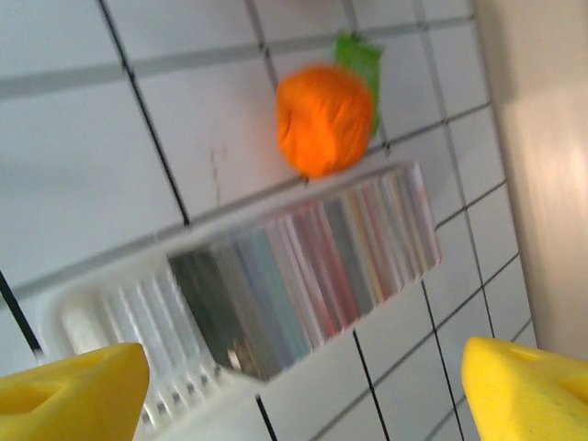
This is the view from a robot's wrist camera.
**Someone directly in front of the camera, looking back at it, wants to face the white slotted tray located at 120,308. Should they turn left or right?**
right

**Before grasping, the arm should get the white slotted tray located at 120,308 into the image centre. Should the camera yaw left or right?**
left

